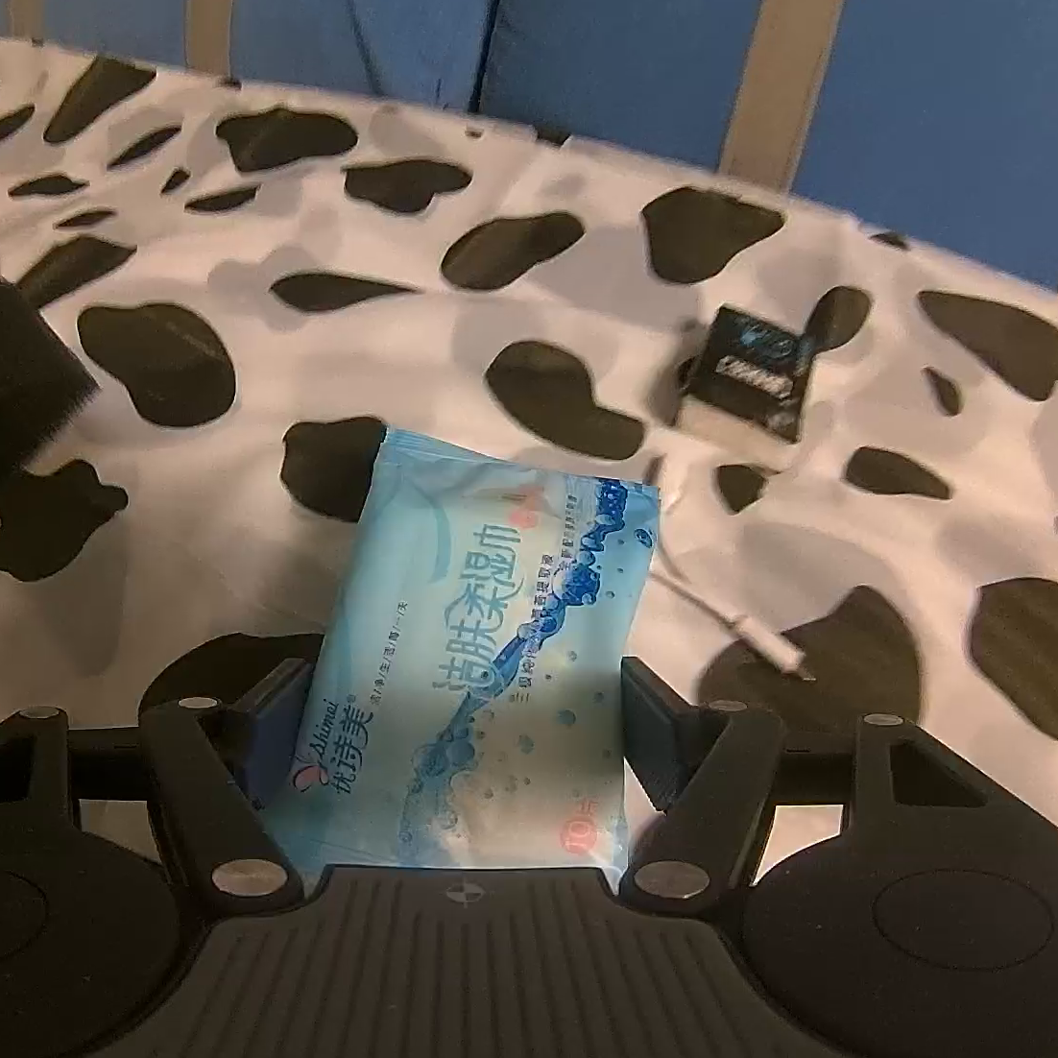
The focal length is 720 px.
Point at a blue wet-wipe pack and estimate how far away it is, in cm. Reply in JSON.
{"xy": [460, 736], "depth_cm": 12.1}
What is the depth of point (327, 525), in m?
0.236
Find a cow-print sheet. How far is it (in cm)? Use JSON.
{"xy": [993, 545], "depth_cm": 23.2}
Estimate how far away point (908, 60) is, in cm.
27.9
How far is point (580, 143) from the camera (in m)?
0.396
